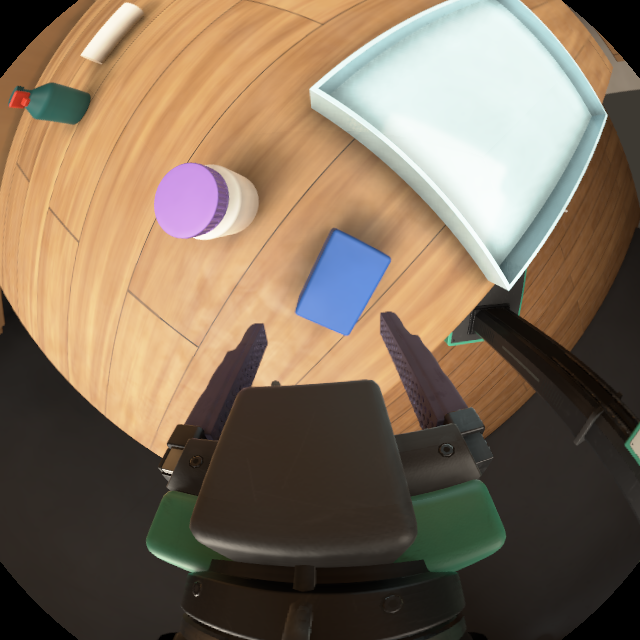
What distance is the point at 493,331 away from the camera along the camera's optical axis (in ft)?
2.276

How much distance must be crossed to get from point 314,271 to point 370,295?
5.7cm

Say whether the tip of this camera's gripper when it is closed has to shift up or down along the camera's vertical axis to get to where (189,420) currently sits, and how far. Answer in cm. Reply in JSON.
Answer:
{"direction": "down", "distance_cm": 3.4}

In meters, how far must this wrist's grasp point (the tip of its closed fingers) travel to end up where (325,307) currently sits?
0.061

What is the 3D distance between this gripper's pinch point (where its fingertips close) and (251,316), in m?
0.145

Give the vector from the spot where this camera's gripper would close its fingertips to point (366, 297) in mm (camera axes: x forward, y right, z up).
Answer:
(55, 42, 27)

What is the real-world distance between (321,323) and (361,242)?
86 mm

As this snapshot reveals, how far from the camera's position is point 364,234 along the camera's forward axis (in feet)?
0.808

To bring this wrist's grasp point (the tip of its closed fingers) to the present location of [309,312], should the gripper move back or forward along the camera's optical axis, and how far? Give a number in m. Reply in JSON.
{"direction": "forward", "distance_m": 0.061}

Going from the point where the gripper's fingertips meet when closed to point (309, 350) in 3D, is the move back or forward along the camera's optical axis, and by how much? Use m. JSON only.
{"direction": "forward", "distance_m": 0.136}

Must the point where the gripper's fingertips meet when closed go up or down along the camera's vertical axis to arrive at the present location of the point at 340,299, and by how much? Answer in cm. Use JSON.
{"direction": "up", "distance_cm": 2.5}

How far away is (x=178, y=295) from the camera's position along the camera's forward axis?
274 millimetres

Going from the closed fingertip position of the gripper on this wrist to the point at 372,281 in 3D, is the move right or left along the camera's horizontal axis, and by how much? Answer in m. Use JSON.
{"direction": "right", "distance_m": 0.047}

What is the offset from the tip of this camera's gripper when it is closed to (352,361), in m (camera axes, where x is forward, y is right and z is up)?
(0.143, 0.041, -0.048)

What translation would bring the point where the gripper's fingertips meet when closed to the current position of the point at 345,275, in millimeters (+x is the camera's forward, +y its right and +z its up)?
(46, 21, 46)

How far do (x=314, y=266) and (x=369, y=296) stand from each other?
61mm

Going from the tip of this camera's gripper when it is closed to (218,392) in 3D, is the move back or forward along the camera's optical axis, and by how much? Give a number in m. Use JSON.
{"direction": "back", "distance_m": 0.071}

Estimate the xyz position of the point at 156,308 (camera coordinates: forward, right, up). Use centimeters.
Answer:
(28.1, -22.6, 1.6)

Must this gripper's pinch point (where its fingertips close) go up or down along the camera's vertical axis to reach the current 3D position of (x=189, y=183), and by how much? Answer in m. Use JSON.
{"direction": "up", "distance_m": 0.103}

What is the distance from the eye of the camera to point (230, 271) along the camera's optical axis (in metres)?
0.263
